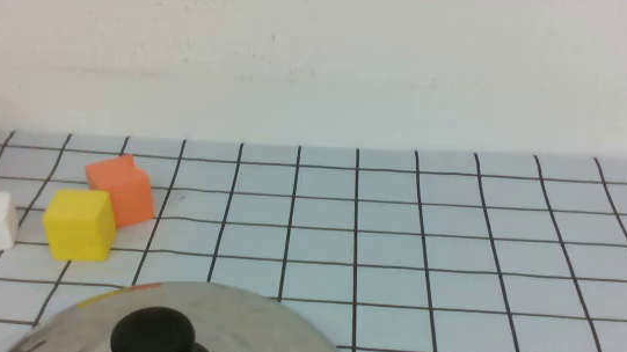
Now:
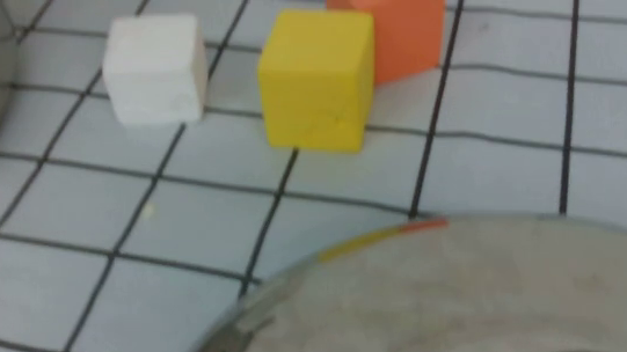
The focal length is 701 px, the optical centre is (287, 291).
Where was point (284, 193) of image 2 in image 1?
[60, 282]
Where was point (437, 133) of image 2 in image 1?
[149, 250]
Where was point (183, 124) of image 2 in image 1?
[1, 250]
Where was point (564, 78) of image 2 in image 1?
[220, 222]
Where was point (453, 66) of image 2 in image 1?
[163, 217]
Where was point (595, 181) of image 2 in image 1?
[226, 270]
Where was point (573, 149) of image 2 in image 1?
[217, 256]
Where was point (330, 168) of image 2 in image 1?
[88, 269]
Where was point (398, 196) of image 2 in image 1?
[124, 281]
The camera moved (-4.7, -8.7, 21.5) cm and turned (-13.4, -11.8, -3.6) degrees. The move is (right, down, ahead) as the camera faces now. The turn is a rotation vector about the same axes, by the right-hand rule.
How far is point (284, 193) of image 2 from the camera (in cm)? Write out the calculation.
In image 1: (60, 282)
Lens distortion: small
Without the rotation = (60, 282) rotated by (13.4, 11.8, 3.6) degrees = (214, 108)
Parallax in y = 108 − 193 = -85 px
Pixels from centre = 108 − 291 = -183 px
Depth = (focal length × move down − pixels from centre × move ahead) ÷ parallax = (701 × (-8.7) − (-183) × 21.5) ÷ (-85) = (-6098.7 − (-3934.5)) ÷ (-85) = -2164.2 ÷ (-85) = 25.5 cm
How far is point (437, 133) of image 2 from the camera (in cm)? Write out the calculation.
In image 1: (149, 250)
Lens distortion: small
Without the rotation = (149, 250) rotated by (13.4, 11.8, 3.6) degrees = (301, 78)
Parallax in x = 301 − 437 = -136 px
Pixels from centre = 301 − 287 = 14 px
Depth = (focal length × move right − pixels from centre × move ahead) ÷ parallax = (701 × (-4.7) − 14 × 21.5) ÷ (-136) = (-3294.7 − 301) ÷ (-136) = -3595.7 ÷ (-136) = 26.4 cm
